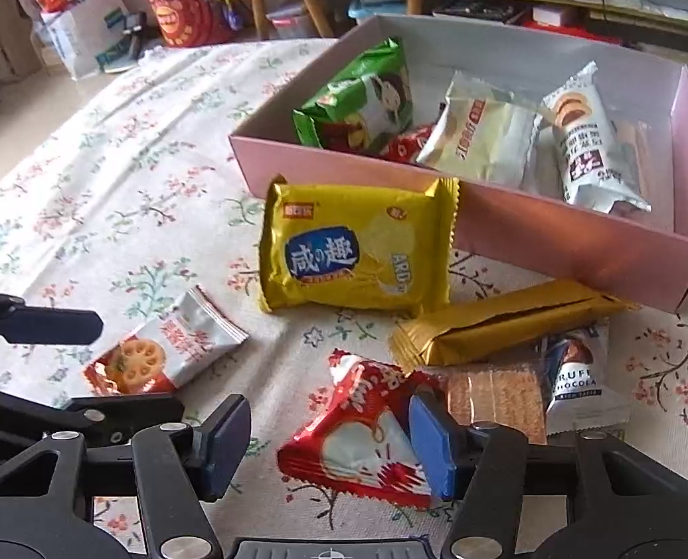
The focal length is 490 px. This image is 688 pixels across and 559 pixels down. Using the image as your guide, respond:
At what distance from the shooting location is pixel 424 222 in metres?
0.209

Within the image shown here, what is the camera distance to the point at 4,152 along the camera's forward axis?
1.378 m

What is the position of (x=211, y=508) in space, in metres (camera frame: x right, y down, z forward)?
(-0.052, 0.089, 0.175)

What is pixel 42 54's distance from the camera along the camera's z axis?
1.725 metres

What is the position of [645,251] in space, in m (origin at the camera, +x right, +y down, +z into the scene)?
(0.129, -0.012, 0.184)

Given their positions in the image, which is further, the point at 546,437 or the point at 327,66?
the point at 327,66

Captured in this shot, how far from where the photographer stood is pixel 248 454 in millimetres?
189

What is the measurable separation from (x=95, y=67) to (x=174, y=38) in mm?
434

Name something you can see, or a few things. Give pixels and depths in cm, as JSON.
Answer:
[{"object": "crumpled red packet", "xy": [366, 444], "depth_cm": 15.1}]

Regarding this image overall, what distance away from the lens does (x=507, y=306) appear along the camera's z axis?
191 millimetres

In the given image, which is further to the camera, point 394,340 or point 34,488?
point 394,340

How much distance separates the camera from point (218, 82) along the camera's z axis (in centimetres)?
42.5

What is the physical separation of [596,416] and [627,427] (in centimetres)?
2.2

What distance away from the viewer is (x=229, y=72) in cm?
43.8

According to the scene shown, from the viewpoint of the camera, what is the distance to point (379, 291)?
0.214 meters

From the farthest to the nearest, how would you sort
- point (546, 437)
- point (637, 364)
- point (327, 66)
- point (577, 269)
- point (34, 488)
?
point (327, 66) > point (577, 269) > point (637, 364) > point (546, 437) > point (34, 488)

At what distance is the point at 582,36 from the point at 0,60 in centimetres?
250.6

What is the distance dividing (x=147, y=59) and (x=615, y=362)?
577mm
